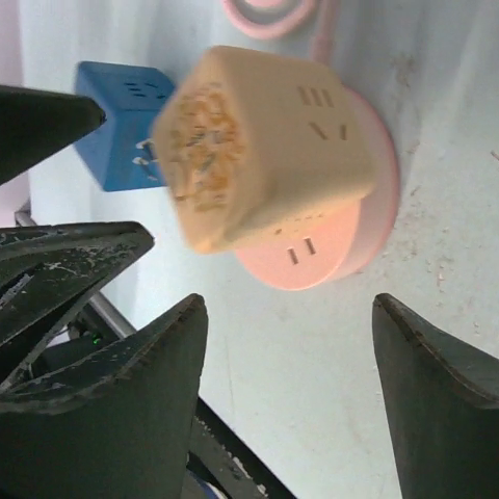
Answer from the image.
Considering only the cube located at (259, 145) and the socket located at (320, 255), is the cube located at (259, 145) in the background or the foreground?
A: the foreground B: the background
A
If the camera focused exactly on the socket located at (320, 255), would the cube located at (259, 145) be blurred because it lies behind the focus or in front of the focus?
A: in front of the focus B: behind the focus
A
